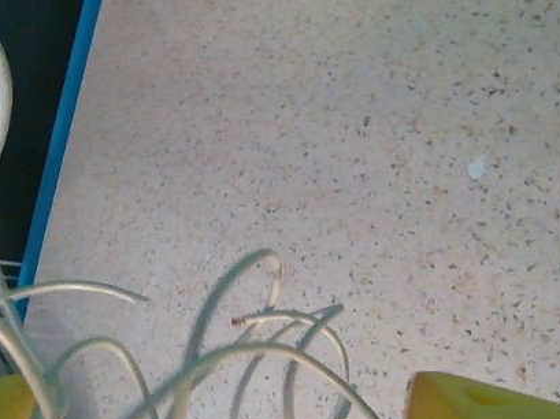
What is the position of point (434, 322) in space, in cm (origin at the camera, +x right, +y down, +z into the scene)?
(6.3, 4.7, 23.0)

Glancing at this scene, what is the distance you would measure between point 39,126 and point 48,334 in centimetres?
25.2

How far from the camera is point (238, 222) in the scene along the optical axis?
1.080ft

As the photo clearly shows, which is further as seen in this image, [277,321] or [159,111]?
[159,111]

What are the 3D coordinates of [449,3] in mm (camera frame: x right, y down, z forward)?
(76, -93, 249)

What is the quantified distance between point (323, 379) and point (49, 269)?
37.4 centimetres

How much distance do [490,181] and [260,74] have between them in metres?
0.167

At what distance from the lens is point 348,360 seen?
10.10 inches

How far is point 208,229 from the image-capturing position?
35.0 cm

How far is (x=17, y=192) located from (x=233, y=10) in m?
0.389

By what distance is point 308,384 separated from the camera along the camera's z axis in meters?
0.271

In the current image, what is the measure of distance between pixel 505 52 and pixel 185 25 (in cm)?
26.3

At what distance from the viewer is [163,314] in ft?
1.222

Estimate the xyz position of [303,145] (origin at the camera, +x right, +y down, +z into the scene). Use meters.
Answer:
(0.012, -0.035, 0.301)

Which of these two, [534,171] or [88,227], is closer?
[534,171]

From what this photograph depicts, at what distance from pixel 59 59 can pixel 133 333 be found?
0.378 meters

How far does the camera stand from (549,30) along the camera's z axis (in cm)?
21.6

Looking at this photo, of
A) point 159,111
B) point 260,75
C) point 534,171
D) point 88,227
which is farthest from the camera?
point 88,227

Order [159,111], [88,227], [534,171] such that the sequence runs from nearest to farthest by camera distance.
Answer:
[534,171]
[159,111]
[88,227]

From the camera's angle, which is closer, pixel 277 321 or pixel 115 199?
pixel 277 321

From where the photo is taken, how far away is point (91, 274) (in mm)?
463

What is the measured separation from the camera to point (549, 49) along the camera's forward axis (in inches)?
8.47

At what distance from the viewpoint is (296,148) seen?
0.304 m
